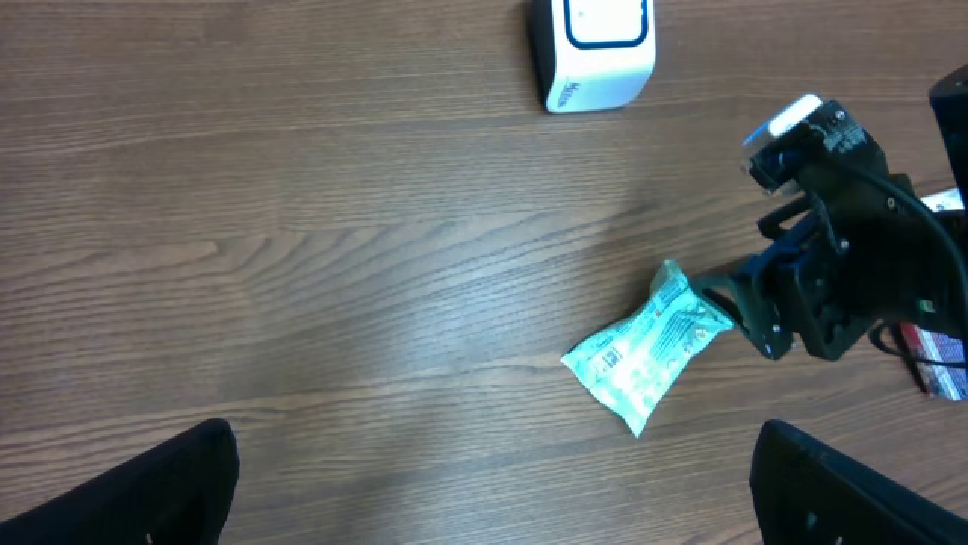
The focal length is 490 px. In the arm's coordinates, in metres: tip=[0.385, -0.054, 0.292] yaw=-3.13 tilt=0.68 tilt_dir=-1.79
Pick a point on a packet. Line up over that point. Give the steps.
Packet: at (626, 362)
Where the gripper would land: (415, 394)
Gap right in the image ≈ 0.169 m
Gap up in the image ≈ 0.027 m
Image right, in the arm's axes = (cos(yaw), sin(yaw)) = (cos(-3.13), sin(-3.13)) = (-1.000, -0.012)
Image up, in the arm's axes = (-sin(yaw), cos(yaw)) = (0.012, -1.000)
Move = gap right × image right + gap up × image up = 0.169 × (-1.000, -0.012) + 0.027 × (0.012, -1.000) = (-0.169, -0.029) m
Goal = tip + move = (0.385, -0.054) + (-0.169, -0.029) = (0.216, -0.083) m
Distance to move = √((-0.169)² + (-0.029)²) = 0.171 m
Already lined up (within 0.02 m)? 0.171 ≥ 0.02, so no
